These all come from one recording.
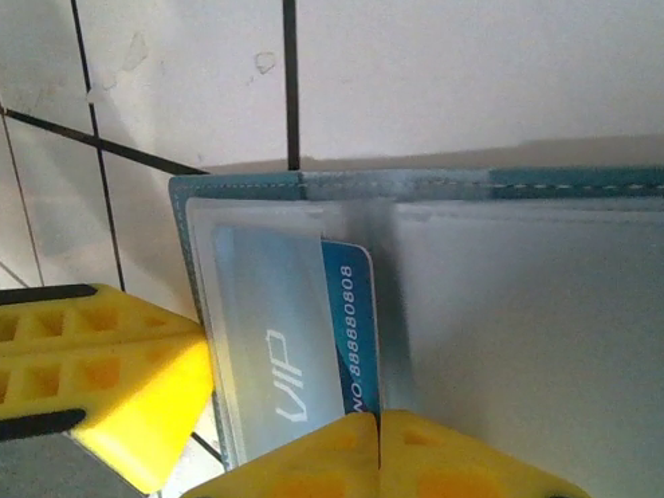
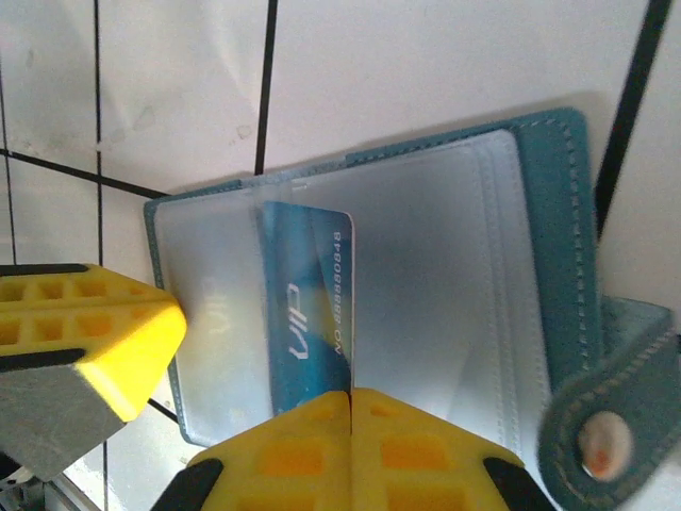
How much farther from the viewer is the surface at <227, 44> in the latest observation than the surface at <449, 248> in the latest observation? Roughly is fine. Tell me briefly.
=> It's 0.03 meters deeper.
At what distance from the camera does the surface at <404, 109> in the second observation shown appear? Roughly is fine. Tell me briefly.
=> Its depth is about 0.11 meters.
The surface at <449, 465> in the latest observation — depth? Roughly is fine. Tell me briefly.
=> Maybe 0.06 meters.
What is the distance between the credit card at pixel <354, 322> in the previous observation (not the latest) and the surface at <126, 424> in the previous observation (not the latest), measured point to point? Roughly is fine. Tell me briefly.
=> It comes to 0.07 meters.
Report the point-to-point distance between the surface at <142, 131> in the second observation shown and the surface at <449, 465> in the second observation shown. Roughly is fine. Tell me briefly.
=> 0.17 meters
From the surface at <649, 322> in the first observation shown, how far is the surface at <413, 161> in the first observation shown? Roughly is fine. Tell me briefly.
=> Roughly 0.04 meters in a straight line.
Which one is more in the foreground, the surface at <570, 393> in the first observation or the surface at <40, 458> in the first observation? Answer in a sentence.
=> The surface at <570, 393> in the first observation is closer to the camera.
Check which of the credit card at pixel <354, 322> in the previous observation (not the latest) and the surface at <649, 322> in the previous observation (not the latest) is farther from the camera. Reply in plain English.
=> The credit card at pixel <354, 322> in the previous observation (not the latest).
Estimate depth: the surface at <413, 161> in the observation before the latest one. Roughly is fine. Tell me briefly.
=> Looks like 0.09 meters.
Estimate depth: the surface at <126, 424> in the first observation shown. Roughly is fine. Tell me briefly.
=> Estimated at 0.13 meters.
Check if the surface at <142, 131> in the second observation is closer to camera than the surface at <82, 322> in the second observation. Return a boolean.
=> False
